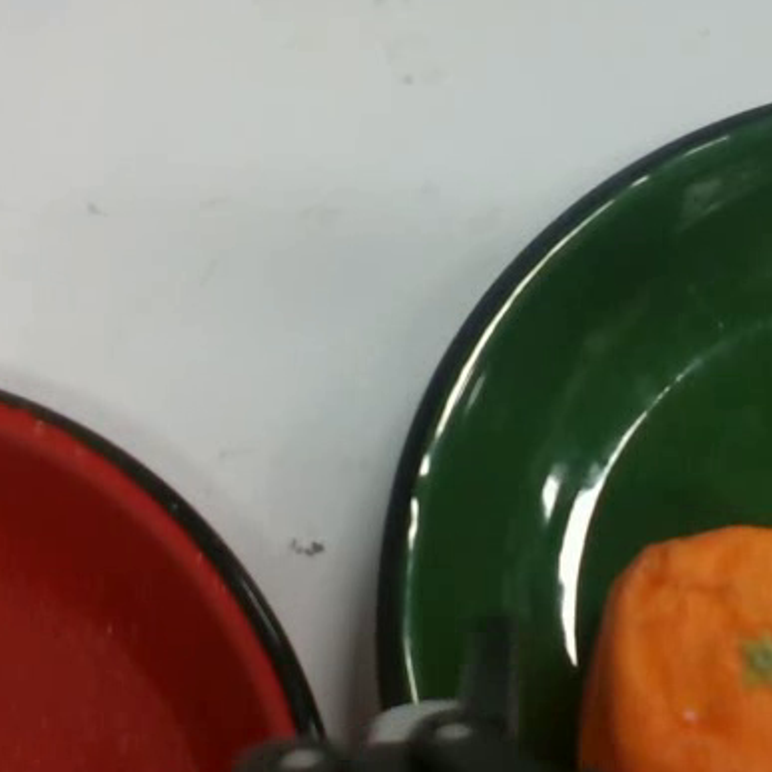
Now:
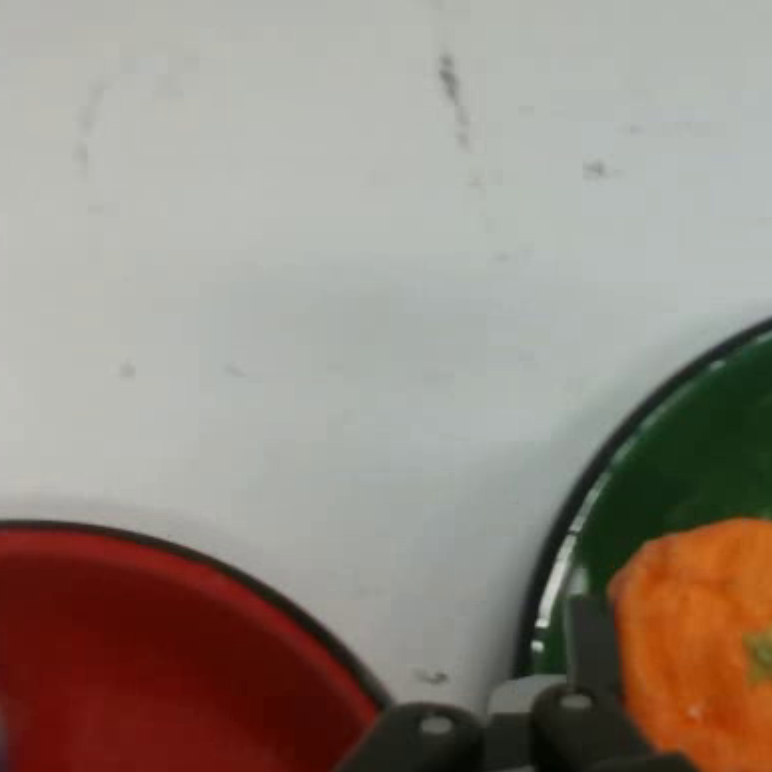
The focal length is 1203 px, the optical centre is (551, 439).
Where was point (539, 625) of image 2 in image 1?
[416, 475]
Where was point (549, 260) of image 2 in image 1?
[459, 80]
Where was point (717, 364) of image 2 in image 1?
[640, 181]
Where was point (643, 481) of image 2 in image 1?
[548, 315]
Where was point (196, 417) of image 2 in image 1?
[48, 260]
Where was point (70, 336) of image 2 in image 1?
out of view
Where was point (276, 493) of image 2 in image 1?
[136, 344]
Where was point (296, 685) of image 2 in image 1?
[132, 549]
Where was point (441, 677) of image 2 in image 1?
[318, 547]
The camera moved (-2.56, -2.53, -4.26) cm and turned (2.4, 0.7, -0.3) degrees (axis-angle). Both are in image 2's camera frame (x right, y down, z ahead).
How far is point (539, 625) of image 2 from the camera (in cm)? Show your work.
Match in image 1: (416, 475)
Lens distortion: small
With the camera's turn undone = (416, 475) rotated by (-2.4, -0.7, 0.3) degrees = (400, 525)
Parallax in x = 400 - 539 = -139 px
Pixels from centre = 400 - 551 = -151 px
Depth = (focal length × move right - pixels from centre × move ahead) / parallax = (1203 × (-2.56) - (-151) × (-4.26)) / (-139) = (-3079.68 - 643.26) / (-139) = -3722.94 / (-139) = 26.8 cm
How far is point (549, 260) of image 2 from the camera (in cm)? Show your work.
Match in image 1: (459, 80)
Lens distortion: small
With the camera's turn undone = (459, 80) rotated by (-2.4, -0.7, 0.3) degrees = (447, 133)
Parallax in y = 133 - 260 = -127 px
Pixels from centre = 133 - 439 = -306 px
Depth = (focal length × move down - pixels from centre × move ahead) / parallax = (1203 × (-2.53) - (-306) × (-4.26)) / (-127) = (-3043.59 - 1303.56) / (-127) = -4347.15 / (-127) = 34.2 cm
